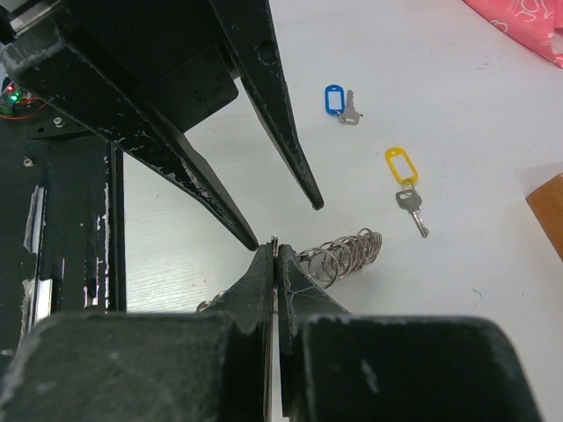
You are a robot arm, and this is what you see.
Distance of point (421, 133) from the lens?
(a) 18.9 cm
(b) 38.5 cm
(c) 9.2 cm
b

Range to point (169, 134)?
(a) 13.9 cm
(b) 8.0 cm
a

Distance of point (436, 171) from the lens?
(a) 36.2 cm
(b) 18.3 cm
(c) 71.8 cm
a

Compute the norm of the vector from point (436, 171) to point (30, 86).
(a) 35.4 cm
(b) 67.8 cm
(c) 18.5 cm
a

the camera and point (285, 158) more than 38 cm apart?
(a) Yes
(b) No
b

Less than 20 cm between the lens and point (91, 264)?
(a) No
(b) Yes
a

